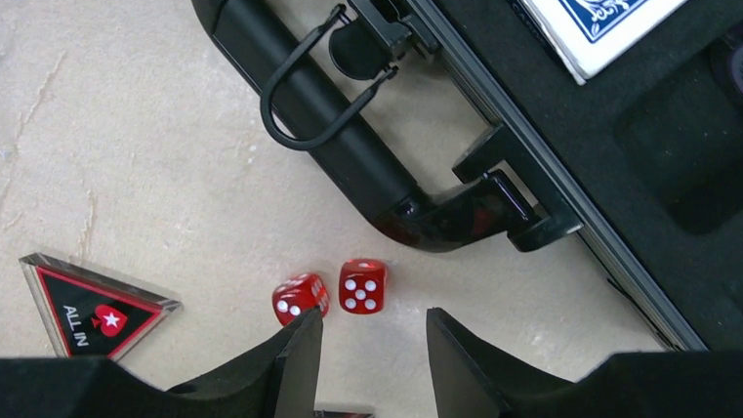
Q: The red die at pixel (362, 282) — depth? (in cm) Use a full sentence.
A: The red die at pixel (362, 282) is at a depth of 16.2 cm.
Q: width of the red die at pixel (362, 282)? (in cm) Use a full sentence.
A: From the image, the width of the red die at pixel (362, 282) is estimated at 1.7 cm.
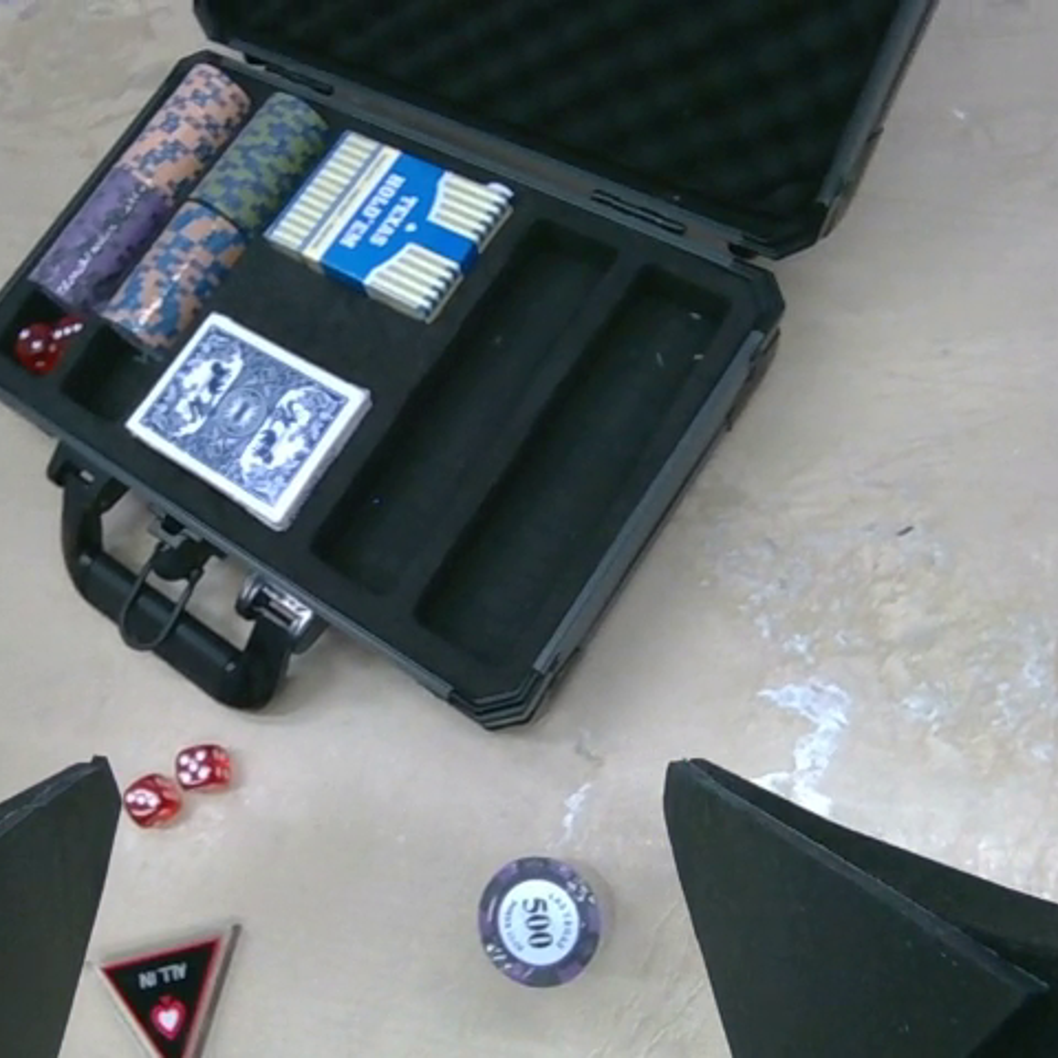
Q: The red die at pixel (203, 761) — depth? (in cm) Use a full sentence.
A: The red die at pixel (203, 761) is at a depth of 40.8 cm.
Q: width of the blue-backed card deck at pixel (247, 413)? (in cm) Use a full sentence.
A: From the image, the width of the blue-backed card deck at pixel (247, 413) is estimated at 6.5 cm.
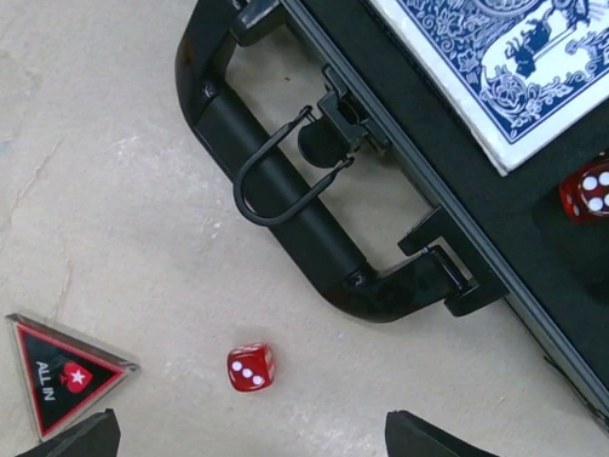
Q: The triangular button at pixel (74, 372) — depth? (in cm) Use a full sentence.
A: The triangular button at pixel (74, 372) is at a depth of 25.6 cm.
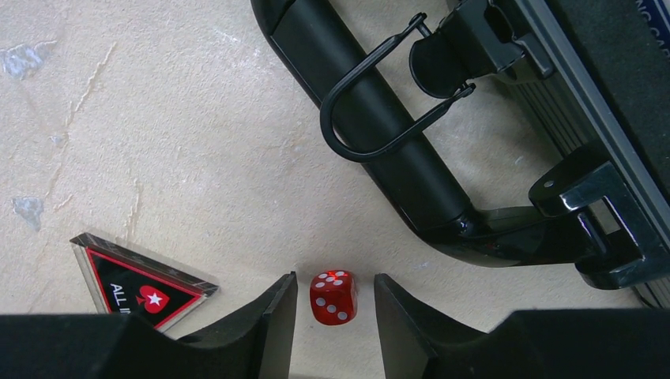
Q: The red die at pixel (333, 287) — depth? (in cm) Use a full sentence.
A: The red die at pixel (333, 287) is at a depth of 14.2 cm.
